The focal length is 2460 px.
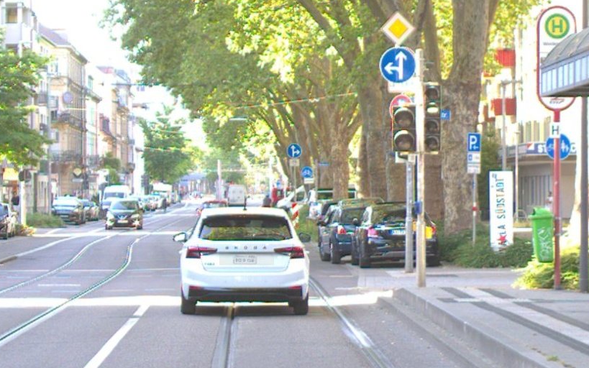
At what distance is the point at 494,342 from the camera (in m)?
22.7

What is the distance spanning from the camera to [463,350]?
2345cm

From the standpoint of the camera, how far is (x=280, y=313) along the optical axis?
3185 cm

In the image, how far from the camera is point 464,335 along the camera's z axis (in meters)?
24.5
